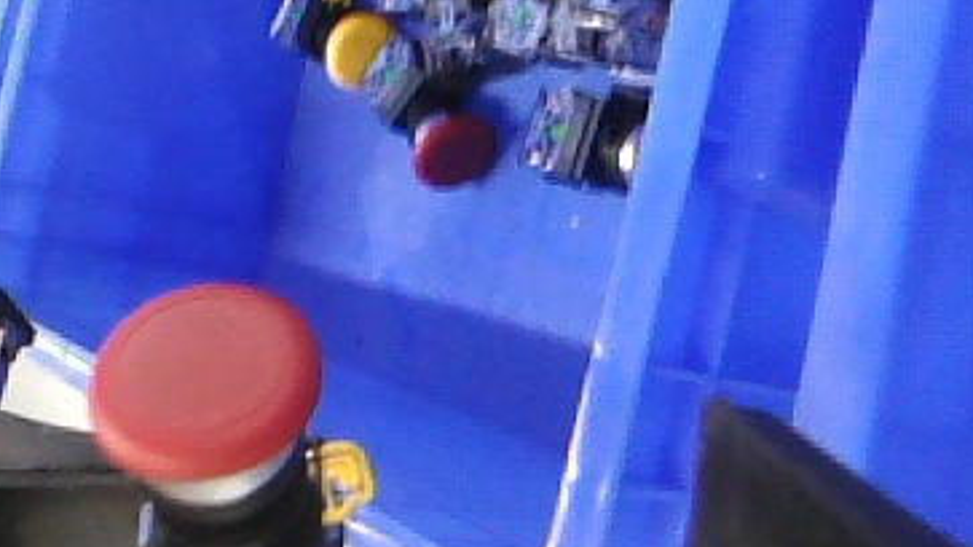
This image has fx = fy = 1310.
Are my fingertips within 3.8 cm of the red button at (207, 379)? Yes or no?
no

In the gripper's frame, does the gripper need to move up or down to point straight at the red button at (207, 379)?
down

